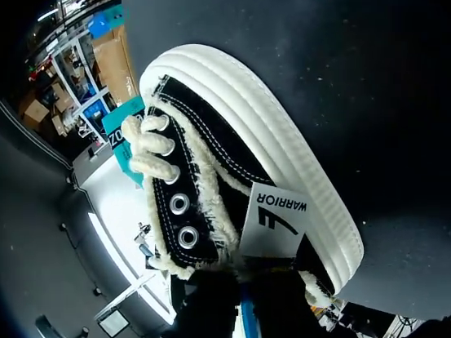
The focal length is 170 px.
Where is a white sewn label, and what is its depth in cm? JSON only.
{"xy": [277, 216], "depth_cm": 8.2}
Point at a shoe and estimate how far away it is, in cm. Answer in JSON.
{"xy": [214, 135], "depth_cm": 8.8}
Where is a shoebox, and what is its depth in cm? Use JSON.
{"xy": [134, 106], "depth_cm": 38.4}
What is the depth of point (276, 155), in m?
0.085
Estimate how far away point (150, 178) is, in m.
0.085
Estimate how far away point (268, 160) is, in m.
0.085
